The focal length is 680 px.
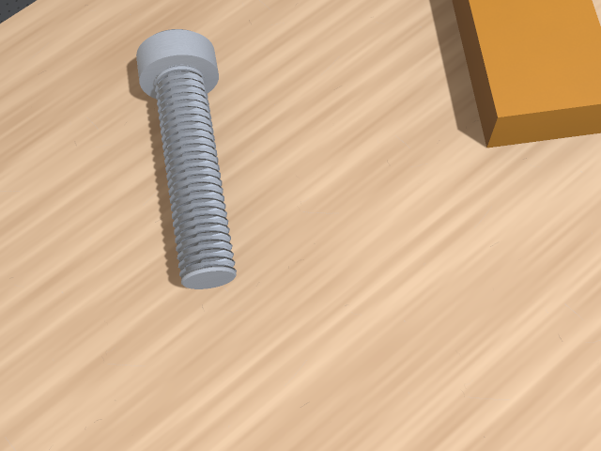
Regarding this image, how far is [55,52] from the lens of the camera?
0.297 meters

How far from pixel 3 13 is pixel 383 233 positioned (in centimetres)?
73.2

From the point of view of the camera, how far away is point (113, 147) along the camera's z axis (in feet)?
0.910

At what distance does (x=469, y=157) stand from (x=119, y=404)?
0.159 meters

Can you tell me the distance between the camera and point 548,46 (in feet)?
0.822

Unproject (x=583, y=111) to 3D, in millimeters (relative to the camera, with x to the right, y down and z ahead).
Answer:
(103, -42, 244)

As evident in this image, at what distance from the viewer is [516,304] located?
239 mm

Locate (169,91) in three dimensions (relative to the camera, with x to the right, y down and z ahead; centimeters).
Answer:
(-4.9, -5.0, 25.6)

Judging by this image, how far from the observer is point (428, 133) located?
0.878 feet

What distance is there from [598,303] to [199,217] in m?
0.144

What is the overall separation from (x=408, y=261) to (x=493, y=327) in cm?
3.8

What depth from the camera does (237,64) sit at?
287 mm

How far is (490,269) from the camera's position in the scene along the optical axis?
0.804 ft

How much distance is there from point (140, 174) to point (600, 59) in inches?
7.13

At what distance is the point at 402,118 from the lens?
27.1 cm

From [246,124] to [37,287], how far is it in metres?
0.102

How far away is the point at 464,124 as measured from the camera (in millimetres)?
268

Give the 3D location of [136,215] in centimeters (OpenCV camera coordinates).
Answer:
(-6.4, -0.4, 26.5)
